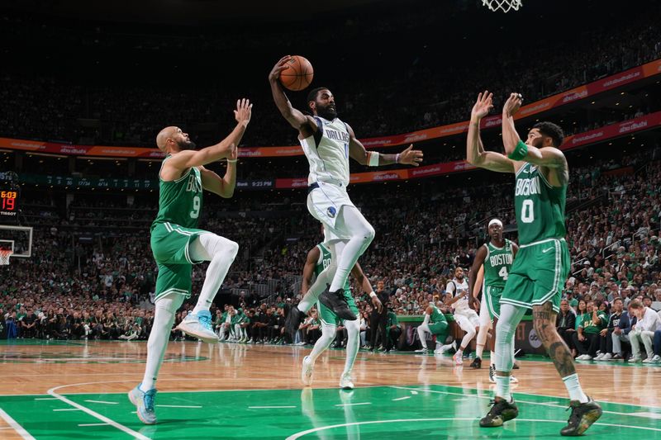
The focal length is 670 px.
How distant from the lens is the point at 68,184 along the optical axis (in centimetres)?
4338

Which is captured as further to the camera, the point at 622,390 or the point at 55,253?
the point at 55,253

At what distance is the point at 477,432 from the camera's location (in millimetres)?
4953

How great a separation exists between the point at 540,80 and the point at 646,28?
225 inches

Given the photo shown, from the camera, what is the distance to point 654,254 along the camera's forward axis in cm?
1931

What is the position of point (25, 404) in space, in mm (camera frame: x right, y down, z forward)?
(-2830, 1708, 6230)

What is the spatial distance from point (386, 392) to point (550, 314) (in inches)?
116

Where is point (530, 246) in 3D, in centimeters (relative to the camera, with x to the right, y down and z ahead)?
(162, 21, 545)

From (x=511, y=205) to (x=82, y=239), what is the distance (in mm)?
26291

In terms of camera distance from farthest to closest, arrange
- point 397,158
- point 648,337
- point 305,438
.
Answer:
point 648,337 → point 397,158 → point 305,438

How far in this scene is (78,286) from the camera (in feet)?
122

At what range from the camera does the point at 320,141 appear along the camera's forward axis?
6781mm

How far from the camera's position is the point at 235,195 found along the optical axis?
46969mm

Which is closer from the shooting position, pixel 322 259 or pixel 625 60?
pixel 322 259

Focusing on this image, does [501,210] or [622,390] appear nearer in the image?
[622,390]

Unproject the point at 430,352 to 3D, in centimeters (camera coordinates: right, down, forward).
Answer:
(268, 356, 1797)

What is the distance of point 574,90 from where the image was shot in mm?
31875

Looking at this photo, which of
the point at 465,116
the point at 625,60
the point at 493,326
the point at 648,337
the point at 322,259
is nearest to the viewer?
the point at 322,259

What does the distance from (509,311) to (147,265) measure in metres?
36.7

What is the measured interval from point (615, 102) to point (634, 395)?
96.9ft

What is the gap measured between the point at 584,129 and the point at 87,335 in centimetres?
2508

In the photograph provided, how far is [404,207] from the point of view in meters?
41.1

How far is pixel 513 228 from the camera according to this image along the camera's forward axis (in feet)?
97.6
